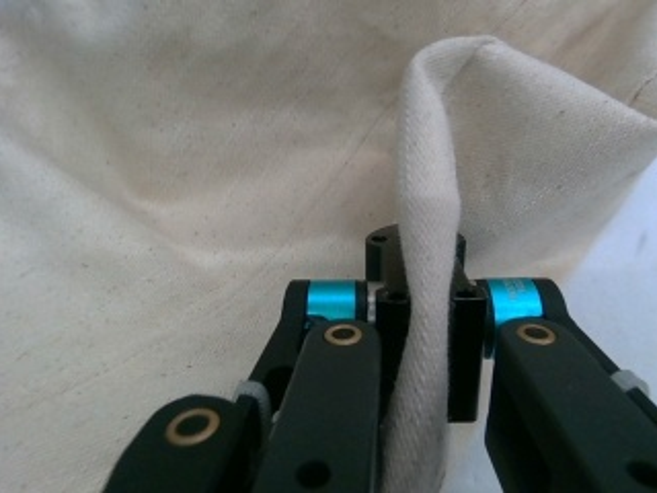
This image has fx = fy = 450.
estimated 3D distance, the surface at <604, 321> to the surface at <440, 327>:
8 cm
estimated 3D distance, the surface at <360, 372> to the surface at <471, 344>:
3 cm
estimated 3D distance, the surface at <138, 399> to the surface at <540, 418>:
13 cm
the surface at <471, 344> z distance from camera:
8 cm
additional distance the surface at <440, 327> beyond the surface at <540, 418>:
3 cm
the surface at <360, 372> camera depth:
6 cm
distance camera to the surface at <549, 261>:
14 cm
